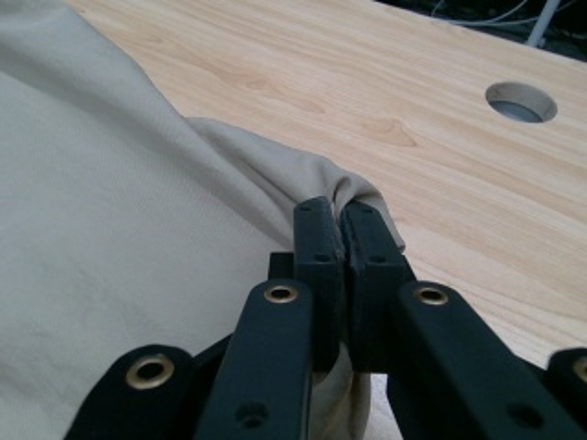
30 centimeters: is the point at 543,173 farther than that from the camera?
no
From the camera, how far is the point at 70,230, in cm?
15.8
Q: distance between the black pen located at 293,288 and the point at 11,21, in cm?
not found
